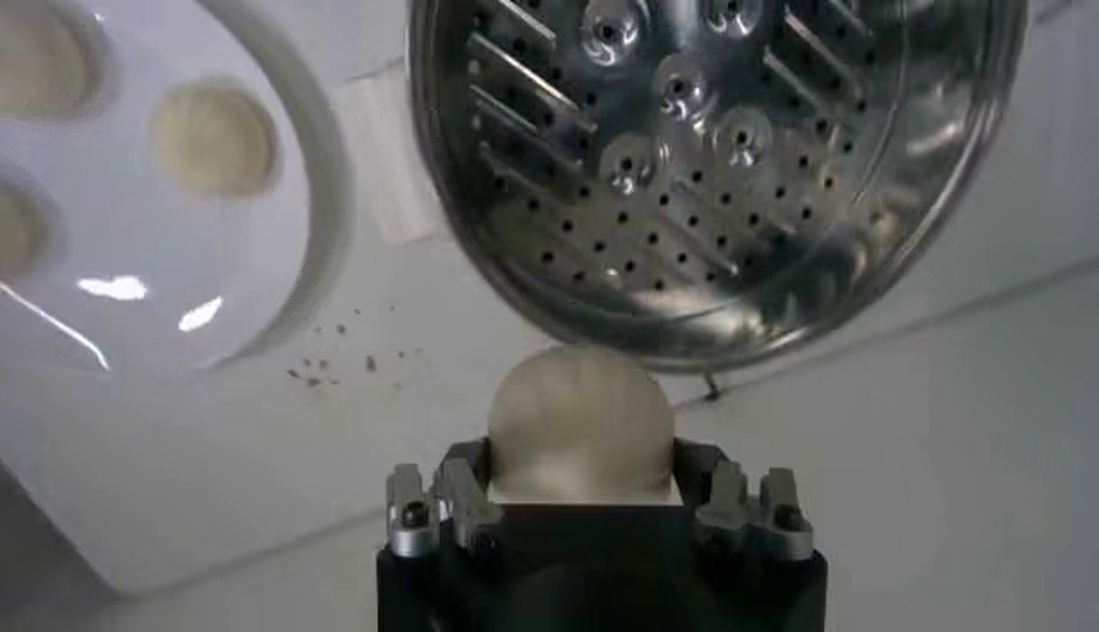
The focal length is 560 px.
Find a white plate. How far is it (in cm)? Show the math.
Position in the image: (162, 279)
Opposite edges: (16, 186), (308, 186)
Size in pixels = 308 − 16 = 292 px
Physical size ≈ 21.9 cm
Distance from the camera = focal length × physical size / size in pixels = 560 × 21.9 / 292 = 42.0 cm
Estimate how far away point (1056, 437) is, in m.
0.42
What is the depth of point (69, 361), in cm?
48.0
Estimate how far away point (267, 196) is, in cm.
44.2
